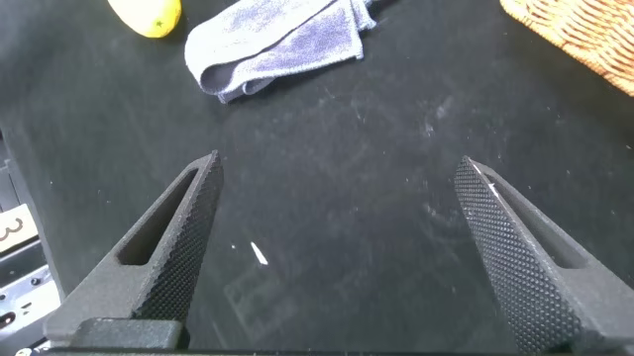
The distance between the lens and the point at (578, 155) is 207 mm.
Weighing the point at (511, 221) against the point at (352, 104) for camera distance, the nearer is the point at (511, 221).
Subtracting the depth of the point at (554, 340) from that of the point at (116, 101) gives 276 mm.
